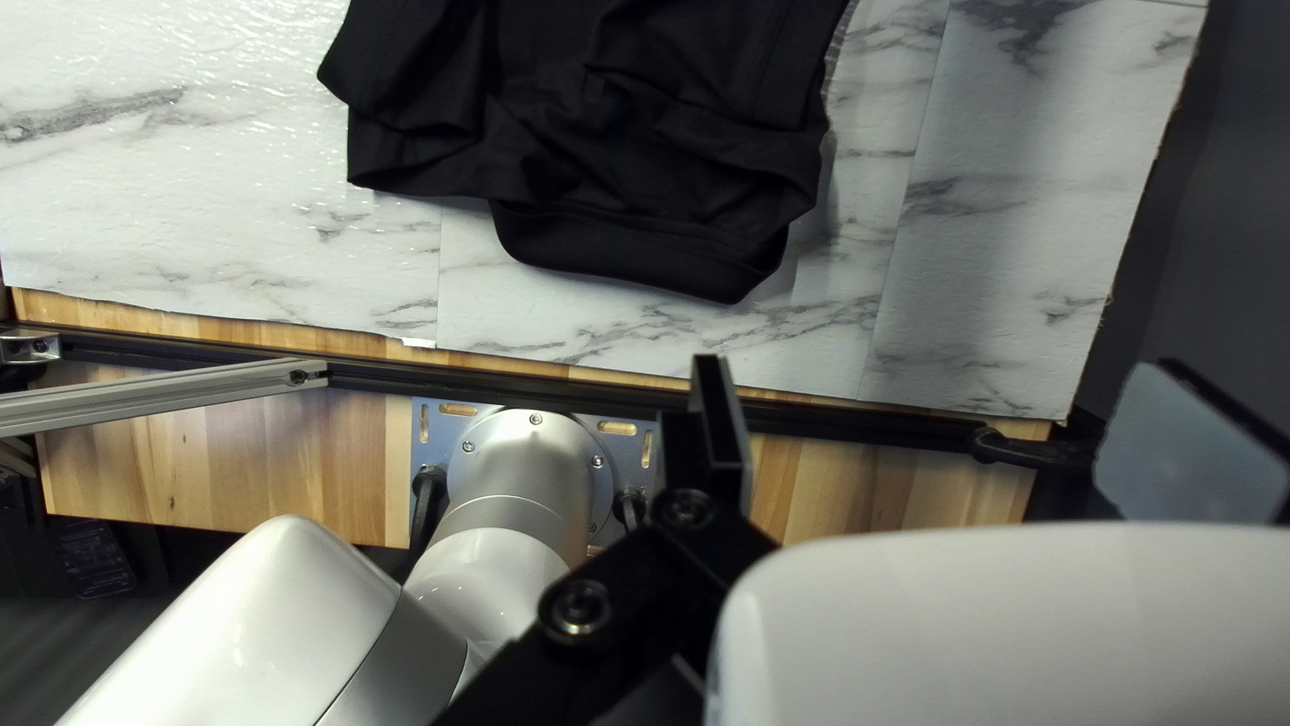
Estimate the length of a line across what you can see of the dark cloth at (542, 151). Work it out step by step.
Physical size ≈ 29.3 cm
Edge pixels: (349, 151), (818, 151)
Size in pixels = 818 - 349 = 469 px
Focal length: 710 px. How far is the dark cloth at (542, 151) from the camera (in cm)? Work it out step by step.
Depth = focal length × physical size / size in pixels = 710 × 29.3 / 469 = 44.4 cm
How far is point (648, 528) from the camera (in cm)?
10.6
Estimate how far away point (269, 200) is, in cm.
47.9
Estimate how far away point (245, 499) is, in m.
0.56
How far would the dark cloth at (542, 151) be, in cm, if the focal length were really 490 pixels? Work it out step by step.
Depth = focal length × physical size / size in pixels = 490 × 29.3 / 469 = 30.6 cm
